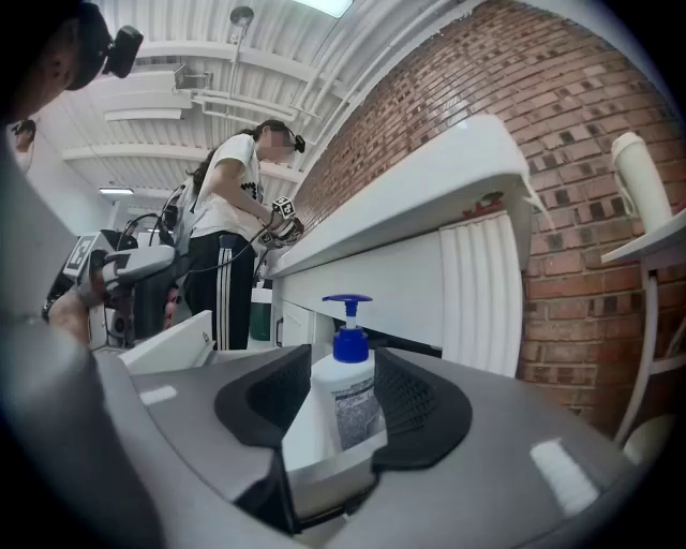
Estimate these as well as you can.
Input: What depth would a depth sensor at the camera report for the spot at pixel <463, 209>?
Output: around 8.8 cm
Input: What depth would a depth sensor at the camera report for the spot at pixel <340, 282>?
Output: around 23.8 cm
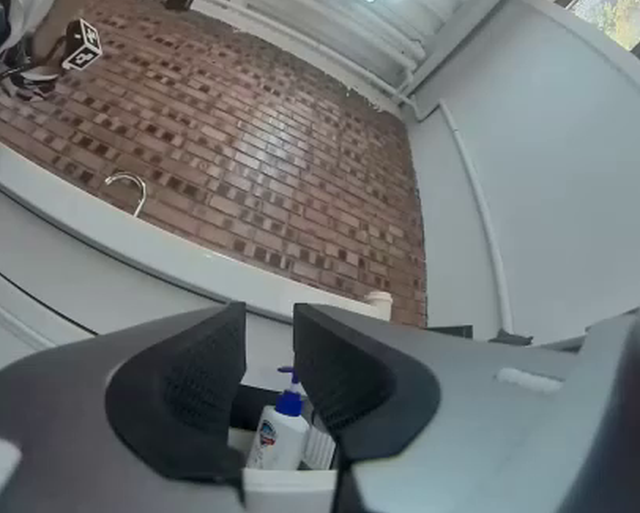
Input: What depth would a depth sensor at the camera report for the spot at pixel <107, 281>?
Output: around 22.5 cm
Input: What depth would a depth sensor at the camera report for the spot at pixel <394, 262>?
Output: around 125.1 cm
